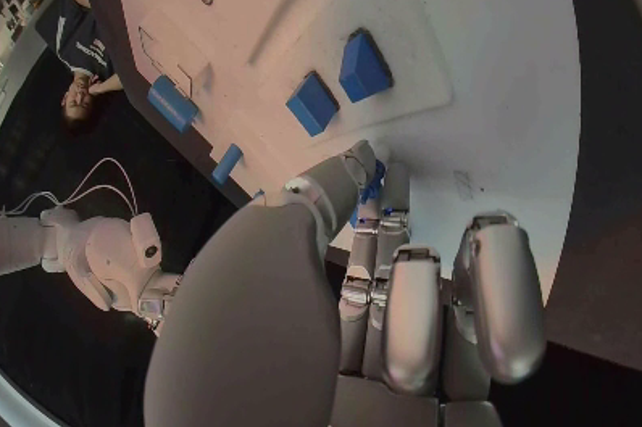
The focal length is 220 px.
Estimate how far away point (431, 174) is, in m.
0.119
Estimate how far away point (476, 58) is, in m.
0.058
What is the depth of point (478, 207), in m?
0.113
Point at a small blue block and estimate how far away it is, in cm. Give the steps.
Pixel: (313, 105)
Edge pixels: (298, 89), (329, 120)
Apparent span = √((329 - 298)² + (120 - 89)²) = 44 px
Actual span ≈ 2.0 cm
Distance from the camera = focal length × actual span / apparent span = 220 × 2.0 / 44 = 10.0 cm
